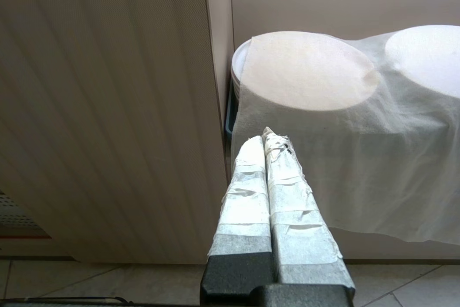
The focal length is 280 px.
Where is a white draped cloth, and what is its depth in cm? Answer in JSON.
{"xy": [397, 174], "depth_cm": 44.7}
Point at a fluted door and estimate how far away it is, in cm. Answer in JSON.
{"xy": [92, 131], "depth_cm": 39.1}
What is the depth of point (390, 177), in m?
0.452
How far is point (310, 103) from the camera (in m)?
0.397
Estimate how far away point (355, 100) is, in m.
0.406
